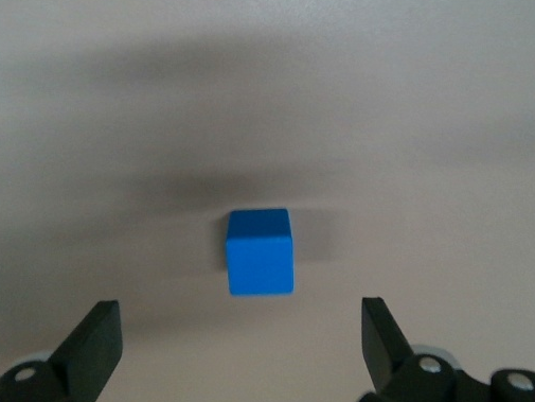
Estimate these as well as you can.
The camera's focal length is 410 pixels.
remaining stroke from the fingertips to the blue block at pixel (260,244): 135 millimetres.
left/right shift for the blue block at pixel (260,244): 6 millimetres to the right.
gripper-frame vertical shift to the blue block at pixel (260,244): 21 millimetres down.
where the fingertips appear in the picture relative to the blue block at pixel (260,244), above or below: Below.
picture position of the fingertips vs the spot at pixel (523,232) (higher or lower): Lower.
